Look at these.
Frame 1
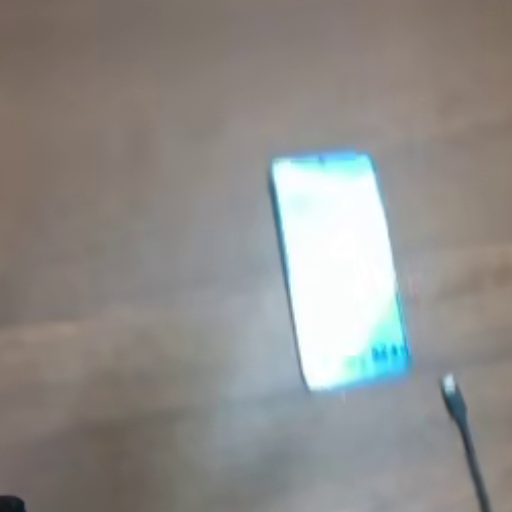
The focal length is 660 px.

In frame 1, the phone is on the right.
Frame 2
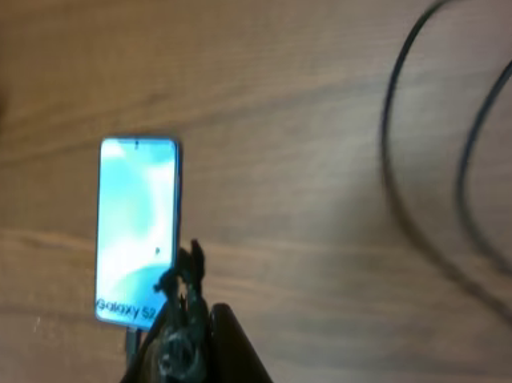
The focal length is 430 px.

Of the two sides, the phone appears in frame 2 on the left.
